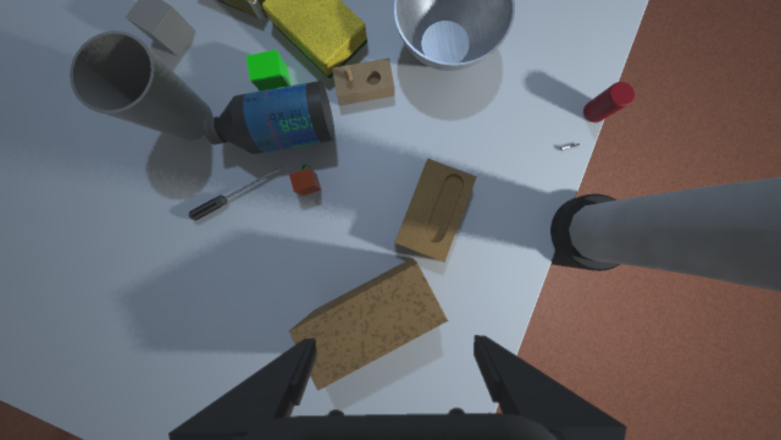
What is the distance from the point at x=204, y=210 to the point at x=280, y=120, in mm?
151 mm
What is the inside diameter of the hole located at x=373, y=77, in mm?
18 mm
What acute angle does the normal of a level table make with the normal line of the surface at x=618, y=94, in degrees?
1 degree
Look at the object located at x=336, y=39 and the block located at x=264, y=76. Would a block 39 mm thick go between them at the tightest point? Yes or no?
No
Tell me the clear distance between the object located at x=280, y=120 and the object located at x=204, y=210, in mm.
20 mm
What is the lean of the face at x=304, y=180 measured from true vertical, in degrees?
89 degrees
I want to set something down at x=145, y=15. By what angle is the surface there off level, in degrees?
0 degrees
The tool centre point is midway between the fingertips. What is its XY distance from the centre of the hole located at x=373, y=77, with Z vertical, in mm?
247 mm
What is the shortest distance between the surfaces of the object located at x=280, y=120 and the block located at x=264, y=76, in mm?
18 mm
